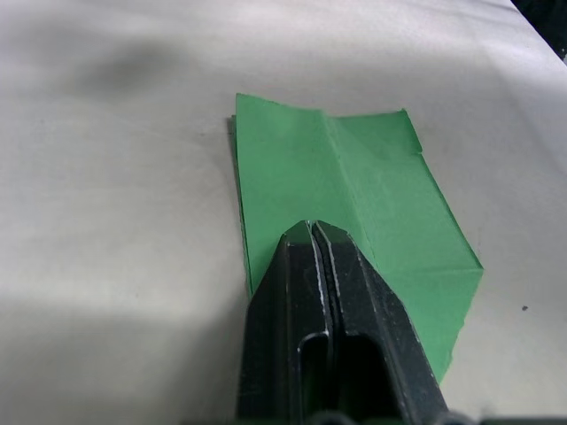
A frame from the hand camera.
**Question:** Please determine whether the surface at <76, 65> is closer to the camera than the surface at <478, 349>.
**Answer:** no

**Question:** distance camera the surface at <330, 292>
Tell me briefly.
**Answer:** It's roughly 0.066 m from the lens.

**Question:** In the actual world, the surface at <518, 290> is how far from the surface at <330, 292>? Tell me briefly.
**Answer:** The distance is about 0.070 m.

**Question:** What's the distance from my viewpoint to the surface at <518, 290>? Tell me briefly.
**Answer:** I'd say 0.101 m.

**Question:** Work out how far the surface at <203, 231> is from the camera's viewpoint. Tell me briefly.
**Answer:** I'd estimate 0.100 m.

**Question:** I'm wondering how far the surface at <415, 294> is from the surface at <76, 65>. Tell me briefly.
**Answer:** Straight line: 0.155 m.

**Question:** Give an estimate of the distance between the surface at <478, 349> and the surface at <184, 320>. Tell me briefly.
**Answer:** Approximately 0.076 m.

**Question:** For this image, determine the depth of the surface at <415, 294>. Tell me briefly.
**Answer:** Around 0.099 m.

